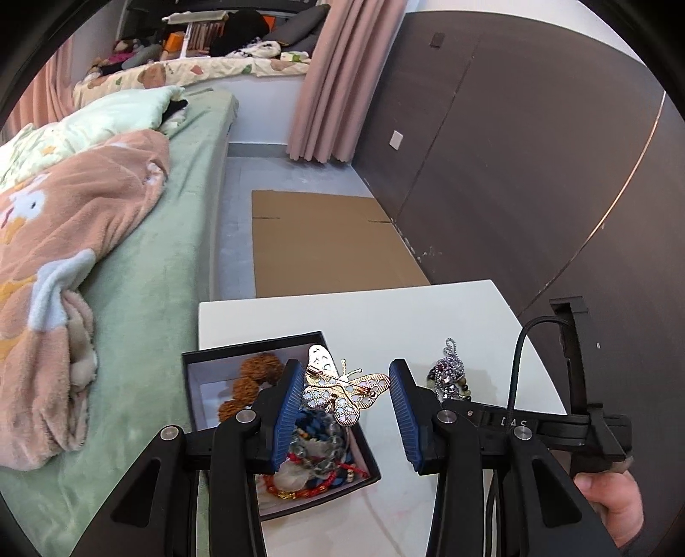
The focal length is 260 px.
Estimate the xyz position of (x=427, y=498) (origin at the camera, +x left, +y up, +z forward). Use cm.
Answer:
(-7.4, -18.0, 17.9)

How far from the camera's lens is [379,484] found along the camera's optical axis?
181 millimetres

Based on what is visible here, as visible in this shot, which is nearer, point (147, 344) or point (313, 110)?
point (147, 344)

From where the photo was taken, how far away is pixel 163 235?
28.9 cm

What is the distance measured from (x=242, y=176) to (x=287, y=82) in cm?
62.7

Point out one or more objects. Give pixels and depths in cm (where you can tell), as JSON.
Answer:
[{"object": "black square cardboard box", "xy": [195, 385]}, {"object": "gold filigree butterfly brooch", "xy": [342, 392], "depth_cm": 12.9}]

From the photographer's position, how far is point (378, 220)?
127.5cm

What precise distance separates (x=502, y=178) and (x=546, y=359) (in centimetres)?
57.8

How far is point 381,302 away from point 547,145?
728 millimetres

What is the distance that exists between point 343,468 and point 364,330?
15.0 centimetres

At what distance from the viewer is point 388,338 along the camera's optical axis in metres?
0.283

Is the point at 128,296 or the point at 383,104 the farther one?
the point at 383,104

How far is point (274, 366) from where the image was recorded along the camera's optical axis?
0.177 metres

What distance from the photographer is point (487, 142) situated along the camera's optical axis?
2.288ft

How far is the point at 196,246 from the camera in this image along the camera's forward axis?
0.314 metres

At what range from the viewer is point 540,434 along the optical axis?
0.116m

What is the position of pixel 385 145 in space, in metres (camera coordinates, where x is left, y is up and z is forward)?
(-0.224, 0.835, 1.255)

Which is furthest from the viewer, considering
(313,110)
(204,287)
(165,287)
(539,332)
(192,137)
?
(313,110)
